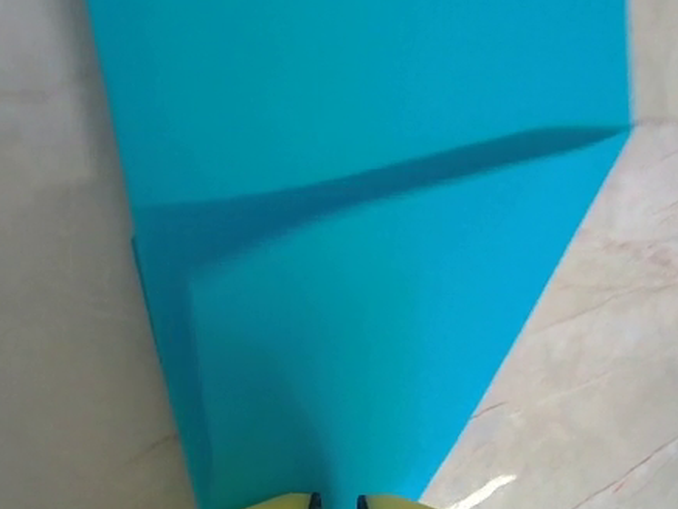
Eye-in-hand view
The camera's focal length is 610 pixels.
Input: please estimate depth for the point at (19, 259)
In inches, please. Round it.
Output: 3 in
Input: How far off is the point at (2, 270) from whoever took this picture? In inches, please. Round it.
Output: 3 in
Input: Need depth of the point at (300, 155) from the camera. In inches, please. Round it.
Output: 3 in
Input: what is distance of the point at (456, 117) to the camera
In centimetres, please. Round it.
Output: 10 cm
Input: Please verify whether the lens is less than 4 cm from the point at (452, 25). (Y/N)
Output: N
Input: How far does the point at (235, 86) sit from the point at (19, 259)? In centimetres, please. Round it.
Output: 4 cm
